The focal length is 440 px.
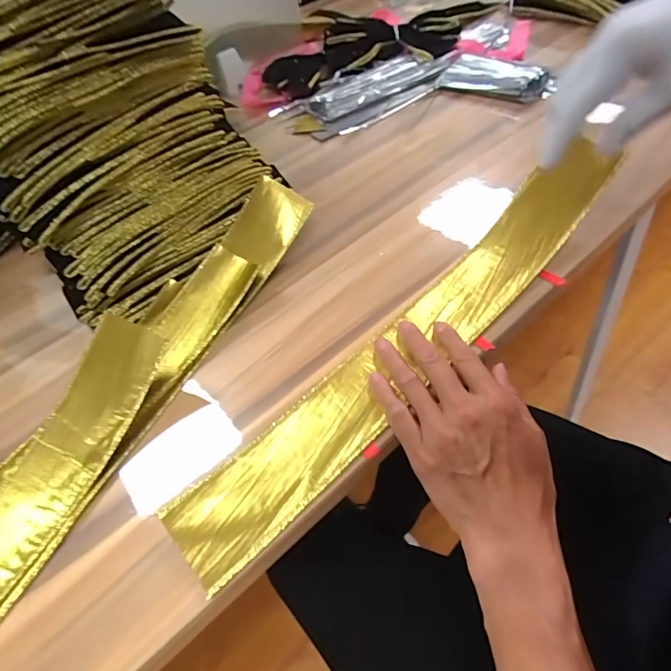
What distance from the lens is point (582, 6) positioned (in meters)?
0.69

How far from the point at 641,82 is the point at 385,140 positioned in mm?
323

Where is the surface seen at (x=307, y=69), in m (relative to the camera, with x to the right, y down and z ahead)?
(-0.044, -0.417, 0.681)

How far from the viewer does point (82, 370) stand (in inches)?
13.26

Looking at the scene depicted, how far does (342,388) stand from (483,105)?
1.474 feet

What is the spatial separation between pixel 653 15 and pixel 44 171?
0.45 m

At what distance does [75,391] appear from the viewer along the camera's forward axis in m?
0.34

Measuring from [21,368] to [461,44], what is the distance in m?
0.69

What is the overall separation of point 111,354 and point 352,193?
297 millimetres

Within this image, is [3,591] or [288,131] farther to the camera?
[288,131]

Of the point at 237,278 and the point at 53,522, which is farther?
the point at 237,278

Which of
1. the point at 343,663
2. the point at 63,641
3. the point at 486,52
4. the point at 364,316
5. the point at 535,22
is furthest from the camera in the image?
the point at 535,22

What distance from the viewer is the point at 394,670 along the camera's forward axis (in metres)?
0.56

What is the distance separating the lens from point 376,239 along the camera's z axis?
429 mm

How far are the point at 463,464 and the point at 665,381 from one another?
117.7cm

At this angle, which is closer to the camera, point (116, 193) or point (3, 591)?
point (3, 591)

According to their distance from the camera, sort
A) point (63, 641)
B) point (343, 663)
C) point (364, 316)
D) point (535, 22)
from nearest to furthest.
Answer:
point (63, 641)
point (364, 316)
point (343, 663)
point (535, 22)

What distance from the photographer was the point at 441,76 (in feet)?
1.97

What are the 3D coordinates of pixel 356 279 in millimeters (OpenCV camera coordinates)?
(19, -51, 403)

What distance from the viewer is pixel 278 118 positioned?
0.63 m

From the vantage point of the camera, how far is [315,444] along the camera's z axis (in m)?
0.31

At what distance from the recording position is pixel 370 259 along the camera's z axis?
415 millimetres

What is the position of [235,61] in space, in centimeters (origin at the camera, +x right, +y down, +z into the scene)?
(-16.2, -44.5, 70.6)
